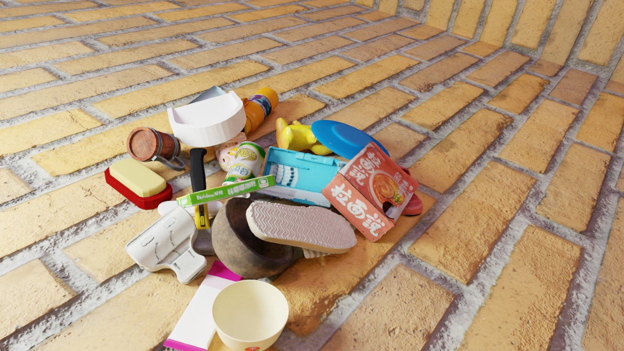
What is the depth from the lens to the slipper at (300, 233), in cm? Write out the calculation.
Opposite edges: (249, 226), (356, 236)
Real size parallel to the image plane ≈ 21.0 cm
Apparent size = √((356 − 249)² + (236 − 226)²) = 107 px
Focal length ≈ 450 px
Distance = focal length × real size / apparent size = 450 × 21.0 / 107 = 88.3 cm
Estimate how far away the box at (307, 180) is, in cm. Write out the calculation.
Opposite edges: (268, 148), (345, 165)
Real size parallel to the image plane ≈ 18.4 cm
Apparent size = √((345 − 268)² + (165 − 148)²) = 79 px
Distance = focal length × real size / apparent size = 450 × 18.4 / 79 = 104.8 cm
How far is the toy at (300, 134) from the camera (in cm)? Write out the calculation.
Opposite edges: (276, 141), (332, 151)
Real size parallel to the image plane ≈ 15.4 cm
Apparent size = √((332 − 276)² + (151 − 141)²) = 57 px
Distance = focal length × real size / apparent size = 450 × 15.4 / 57 = 121.6 cm
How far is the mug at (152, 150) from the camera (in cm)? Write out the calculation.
Opposite edges: (127, 148), (185, 164)
Real size parallel to the image plane ≈ 14.2 cm
Apparent size = √((185 − 127)² + (164 − 148)²) = 60 px
Distance = focal length × real size / apparent size = 450 × 14.2 / 60 = 106.5 cm
